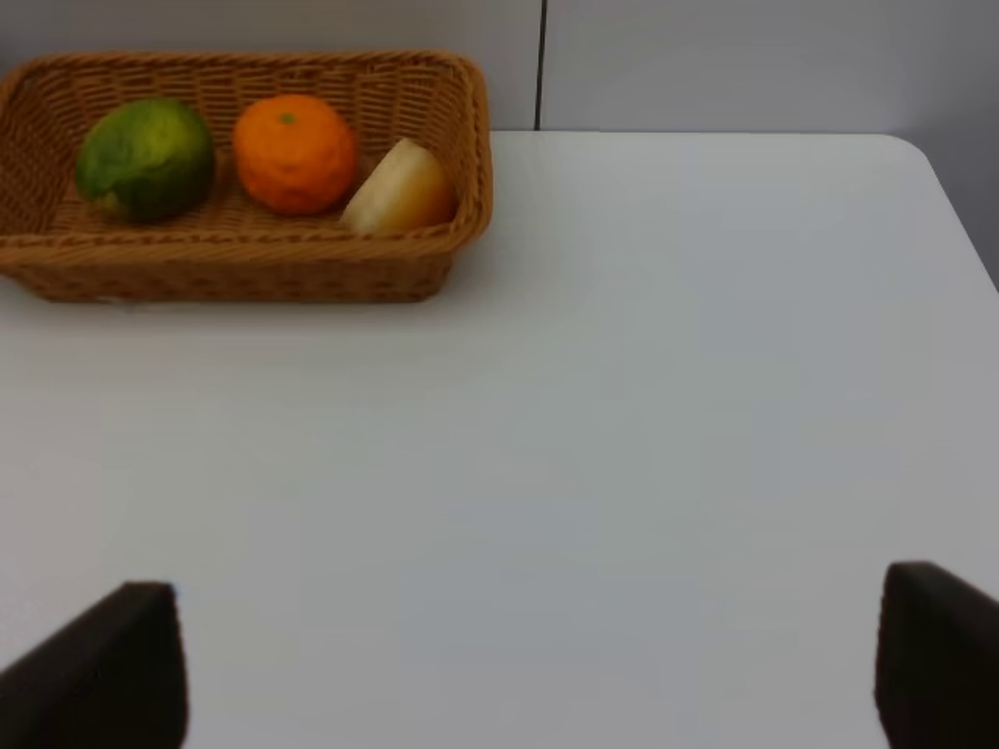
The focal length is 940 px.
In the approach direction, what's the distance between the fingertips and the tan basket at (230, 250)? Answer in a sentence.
The forward distance from the fingertips along the tool axis to the tan basket at (230, 250) is 366 mm.

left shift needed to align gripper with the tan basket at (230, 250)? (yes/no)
Yes

